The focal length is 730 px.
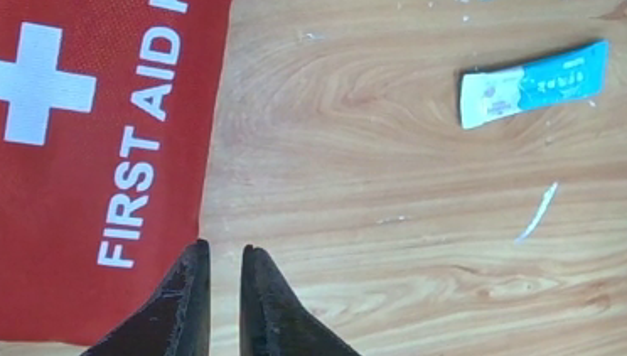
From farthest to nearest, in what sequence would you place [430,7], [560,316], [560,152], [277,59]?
[560,316]
[560,152]
[430,7]
[277,59]

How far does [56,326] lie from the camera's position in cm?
24.4

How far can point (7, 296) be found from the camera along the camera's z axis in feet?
0.761

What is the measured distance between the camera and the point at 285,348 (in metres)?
0.094

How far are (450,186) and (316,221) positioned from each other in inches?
2.57

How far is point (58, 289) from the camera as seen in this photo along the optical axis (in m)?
0.238

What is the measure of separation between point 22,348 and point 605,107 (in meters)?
0.279

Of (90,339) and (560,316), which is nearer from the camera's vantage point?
(90,339)

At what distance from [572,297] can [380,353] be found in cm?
10.7

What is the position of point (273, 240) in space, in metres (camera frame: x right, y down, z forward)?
(-0.017, 0.026, 0.302)

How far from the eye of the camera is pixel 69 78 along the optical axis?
0.213 meters

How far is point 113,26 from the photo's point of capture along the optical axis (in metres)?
0.214

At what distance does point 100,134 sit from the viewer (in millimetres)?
223

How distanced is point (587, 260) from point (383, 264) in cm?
11.5

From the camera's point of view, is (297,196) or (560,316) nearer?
(297,196)

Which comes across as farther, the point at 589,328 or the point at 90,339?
the point at 589,328

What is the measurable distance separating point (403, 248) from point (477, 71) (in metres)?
0.083

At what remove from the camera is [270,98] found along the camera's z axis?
0.939ft

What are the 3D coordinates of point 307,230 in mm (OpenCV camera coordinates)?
(-3, 22, 308)

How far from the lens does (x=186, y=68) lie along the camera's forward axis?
0.230 metres

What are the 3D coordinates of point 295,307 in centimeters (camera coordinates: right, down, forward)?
(-0.3, 2.0, 11.0)

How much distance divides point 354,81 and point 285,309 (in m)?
0.200

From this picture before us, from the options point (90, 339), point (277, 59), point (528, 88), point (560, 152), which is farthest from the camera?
point (560, 152)
